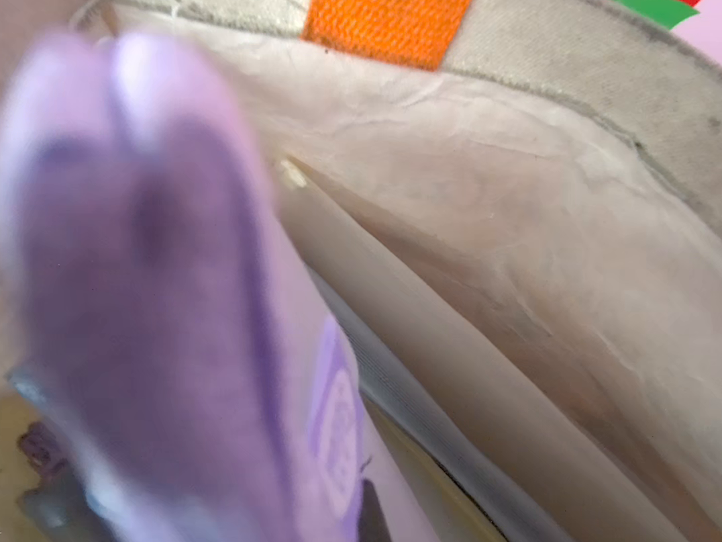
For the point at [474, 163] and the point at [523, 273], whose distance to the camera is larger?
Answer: The point at [523, 273]
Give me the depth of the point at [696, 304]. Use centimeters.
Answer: About 13.4 cm
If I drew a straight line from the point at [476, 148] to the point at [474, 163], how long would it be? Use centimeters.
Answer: About 0.6 cm
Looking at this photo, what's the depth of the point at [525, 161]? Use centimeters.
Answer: About 15.0 cm
